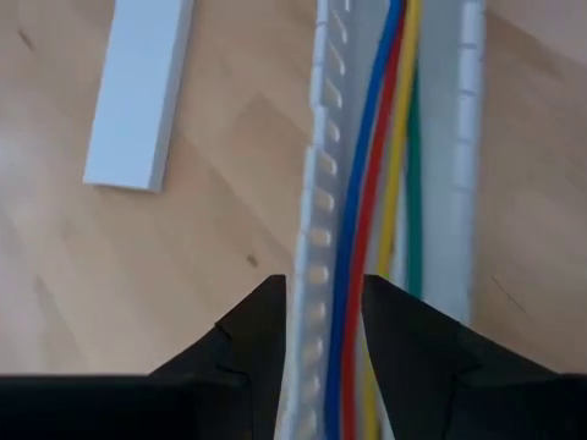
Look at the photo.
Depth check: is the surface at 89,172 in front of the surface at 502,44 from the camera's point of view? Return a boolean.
false
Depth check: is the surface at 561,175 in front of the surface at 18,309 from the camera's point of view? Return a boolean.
true
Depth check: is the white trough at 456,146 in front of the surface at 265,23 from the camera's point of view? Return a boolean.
true
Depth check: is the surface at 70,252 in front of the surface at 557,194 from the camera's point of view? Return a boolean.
false
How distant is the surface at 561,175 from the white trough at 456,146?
approximately 3.7 centimetres
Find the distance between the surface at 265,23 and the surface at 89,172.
approximately 12.5 centimetres
